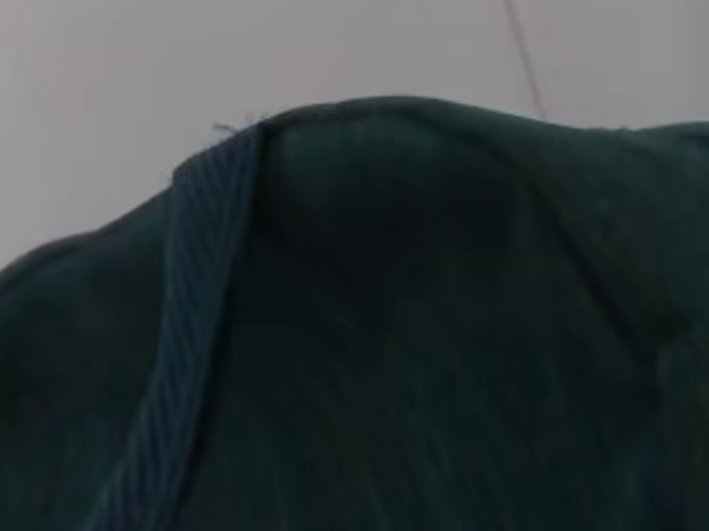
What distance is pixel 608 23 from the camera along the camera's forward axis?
79.5cm

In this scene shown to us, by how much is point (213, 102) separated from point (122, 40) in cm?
4.7

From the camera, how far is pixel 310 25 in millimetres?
641

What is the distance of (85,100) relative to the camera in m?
0.554

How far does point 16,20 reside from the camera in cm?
53.8

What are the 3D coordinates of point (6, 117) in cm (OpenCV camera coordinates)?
(-12.2, -5.2, 53.0)

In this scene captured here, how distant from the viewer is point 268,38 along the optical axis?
0.622m

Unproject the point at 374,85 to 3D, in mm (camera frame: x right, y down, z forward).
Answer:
(9, -80, 663)

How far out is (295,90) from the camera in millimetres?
629

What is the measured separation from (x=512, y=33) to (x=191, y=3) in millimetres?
201

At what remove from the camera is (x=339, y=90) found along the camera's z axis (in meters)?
0.648

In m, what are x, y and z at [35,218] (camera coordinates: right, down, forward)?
(-0.112, -0.017, 0.532)

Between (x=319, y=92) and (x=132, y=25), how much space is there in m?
0.098

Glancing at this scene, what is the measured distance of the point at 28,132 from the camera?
0.535 m

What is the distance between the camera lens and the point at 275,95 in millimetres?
621

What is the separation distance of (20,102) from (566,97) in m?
0.321
